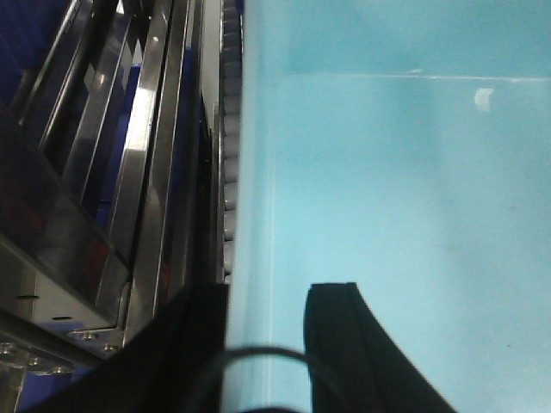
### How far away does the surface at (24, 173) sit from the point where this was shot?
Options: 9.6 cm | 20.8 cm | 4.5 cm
20.8 cm

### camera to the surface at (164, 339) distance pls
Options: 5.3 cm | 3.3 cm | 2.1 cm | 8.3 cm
8.3 cm

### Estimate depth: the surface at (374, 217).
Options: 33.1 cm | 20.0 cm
20.0 cm

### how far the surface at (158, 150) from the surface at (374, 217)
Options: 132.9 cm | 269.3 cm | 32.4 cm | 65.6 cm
32.4 cm

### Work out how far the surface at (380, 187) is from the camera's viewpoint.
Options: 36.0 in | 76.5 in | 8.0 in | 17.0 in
8.0 in

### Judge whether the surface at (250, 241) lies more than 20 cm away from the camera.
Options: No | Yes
No

